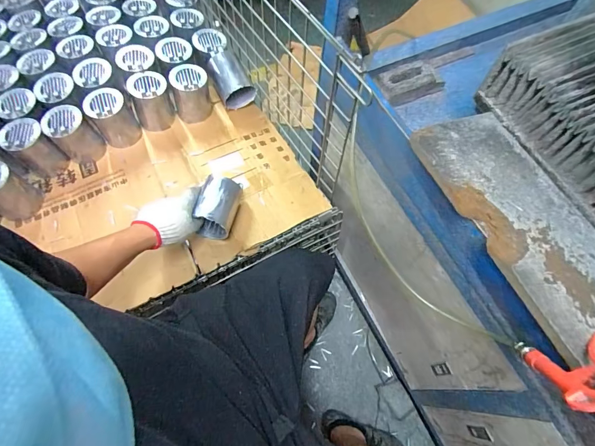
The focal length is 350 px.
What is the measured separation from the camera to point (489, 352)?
1.894 feet

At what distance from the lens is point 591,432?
0.432 m

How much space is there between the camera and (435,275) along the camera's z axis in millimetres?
637

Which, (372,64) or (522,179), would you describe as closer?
(522,179)

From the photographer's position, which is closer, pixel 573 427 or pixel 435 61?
pixel 573 427

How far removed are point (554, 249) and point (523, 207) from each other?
6.7 centimetres

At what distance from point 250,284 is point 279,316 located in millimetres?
84

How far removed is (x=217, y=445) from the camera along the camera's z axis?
332mm

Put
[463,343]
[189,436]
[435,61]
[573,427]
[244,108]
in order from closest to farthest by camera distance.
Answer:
1. [189,436]
2. [573,427]
3. [463,343]
4. [435,61]
5. [244,108]

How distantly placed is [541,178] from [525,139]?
0.070 metres

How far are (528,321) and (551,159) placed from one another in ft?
0.826

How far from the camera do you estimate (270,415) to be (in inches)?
18.68

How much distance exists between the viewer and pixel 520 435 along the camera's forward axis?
1.933 ft

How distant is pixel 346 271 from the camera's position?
112.2cm

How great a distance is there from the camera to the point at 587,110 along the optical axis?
0.474 metres

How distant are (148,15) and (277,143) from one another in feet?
1.573

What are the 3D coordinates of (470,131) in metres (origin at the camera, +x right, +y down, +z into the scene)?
(0.270, -0.142, 0.543)

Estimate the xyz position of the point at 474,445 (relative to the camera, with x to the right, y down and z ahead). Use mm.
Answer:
(397, 499, 781)

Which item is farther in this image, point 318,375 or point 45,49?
point 318,375

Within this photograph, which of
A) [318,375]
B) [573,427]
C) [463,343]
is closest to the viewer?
[573,427]

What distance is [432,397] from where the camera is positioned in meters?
0.878

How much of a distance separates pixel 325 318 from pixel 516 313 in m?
0.739

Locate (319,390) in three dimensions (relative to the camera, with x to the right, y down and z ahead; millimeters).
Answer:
(70, 537, 1112)
